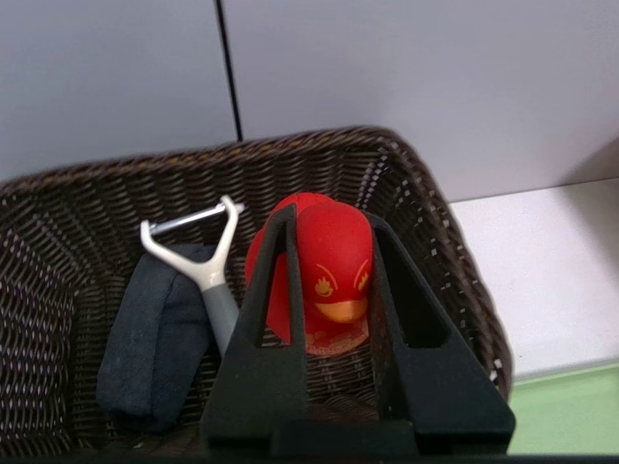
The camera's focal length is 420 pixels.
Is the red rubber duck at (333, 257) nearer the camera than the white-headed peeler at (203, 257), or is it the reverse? red rubber duck
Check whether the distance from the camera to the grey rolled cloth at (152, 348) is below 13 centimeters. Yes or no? No
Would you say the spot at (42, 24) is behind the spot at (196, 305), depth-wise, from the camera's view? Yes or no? No
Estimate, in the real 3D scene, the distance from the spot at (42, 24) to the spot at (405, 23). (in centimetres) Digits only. 19.1
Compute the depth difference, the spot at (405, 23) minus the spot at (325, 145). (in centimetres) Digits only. -4.2
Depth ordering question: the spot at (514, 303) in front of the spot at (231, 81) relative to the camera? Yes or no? No
